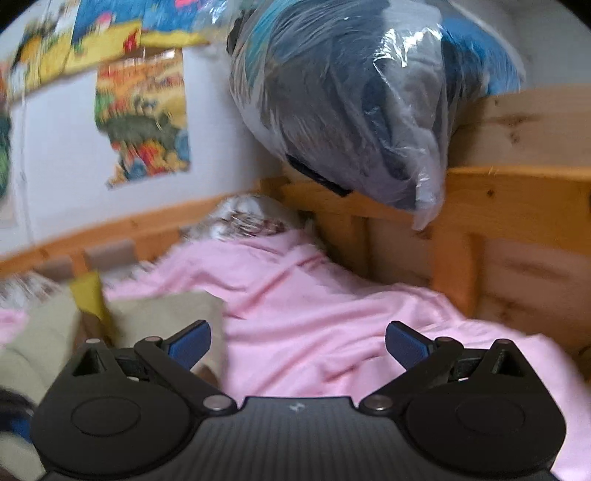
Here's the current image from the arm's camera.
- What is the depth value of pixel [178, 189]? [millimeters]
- 648 mm.
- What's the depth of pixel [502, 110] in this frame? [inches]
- About 6.5 in from the camera.
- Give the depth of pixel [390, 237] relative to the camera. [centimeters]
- Depth: 35.1 cm.
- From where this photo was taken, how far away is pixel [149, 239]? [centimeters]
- Roughly 58.1 cm from the viewpoint.
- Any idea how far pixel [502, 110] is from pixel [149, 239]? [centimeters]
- About 68.3 cm, straight-line.
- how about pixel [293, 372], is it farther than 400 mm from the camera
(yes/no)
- No
